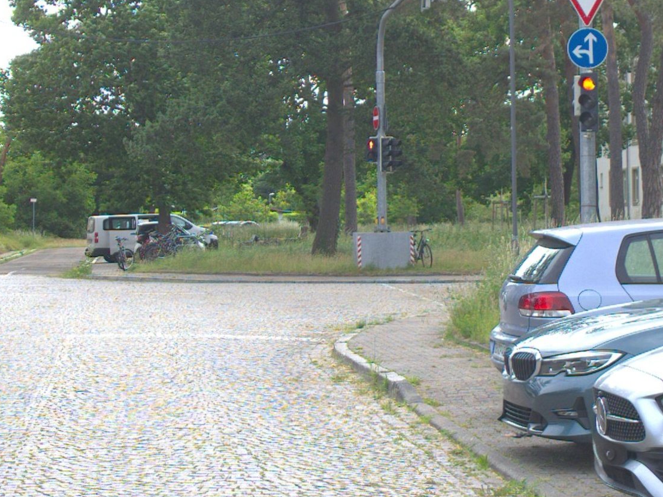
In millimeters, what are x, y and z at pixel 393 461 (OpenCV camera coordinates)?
(405, 1381, 13422)

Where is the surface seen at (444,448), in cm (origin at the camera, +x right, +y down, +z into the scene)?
(78, 138, 1427)

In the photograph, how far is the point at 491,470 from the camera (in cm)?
1313

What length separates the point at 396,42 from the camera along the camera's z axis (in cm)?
5469

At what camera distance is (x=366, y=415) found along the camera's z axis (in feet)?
54.4

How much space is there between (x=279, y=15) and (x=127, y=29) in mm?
15607

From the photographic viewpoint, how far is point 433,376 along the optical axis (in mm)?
18607

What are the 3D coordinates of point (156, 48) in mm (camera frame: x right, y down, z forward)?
(-5917, -6729, 69159)

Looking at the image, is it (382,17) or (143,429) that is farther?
(382,17)

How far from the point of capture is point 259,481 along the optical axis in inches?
472

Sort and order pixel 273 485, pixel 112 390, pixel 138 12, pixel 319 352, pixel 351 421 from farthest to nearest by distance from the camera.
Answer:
pixel 138 12, pixel 319 352, pixel 112 390, pixel 351 421, pixel 273 485

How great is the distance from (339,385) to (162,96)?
50.5 m

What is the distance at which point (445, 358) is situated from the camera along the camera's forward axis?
2143 centimetres

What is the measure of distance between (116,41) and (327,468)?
188ft

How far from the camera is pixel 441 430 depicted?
1554cm

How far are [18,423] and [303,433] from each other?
89.0 inches

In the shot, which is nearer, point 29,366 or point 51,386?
point 51,386

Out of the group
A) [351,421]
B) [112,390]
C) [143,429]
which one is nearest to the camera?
[143,429]

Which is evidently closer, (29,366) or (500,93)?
(29,366)

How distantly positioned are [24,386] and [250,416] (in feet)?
11.9

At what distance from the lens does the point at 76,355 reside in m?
23.2

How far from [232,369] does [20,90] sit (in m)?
53.1

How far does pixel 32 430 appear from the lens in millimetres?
14840
